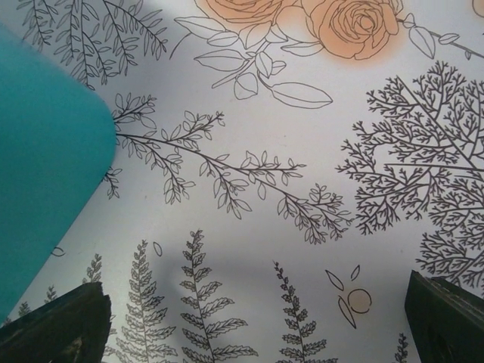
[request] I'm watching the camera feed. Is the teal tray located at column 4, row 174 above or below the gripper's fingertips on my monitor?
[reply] above
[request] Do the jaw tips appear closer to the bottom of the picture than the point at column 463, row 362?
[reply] no
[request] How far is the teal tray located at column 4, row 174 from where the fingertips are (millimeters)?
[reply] roughly 75 millimeters
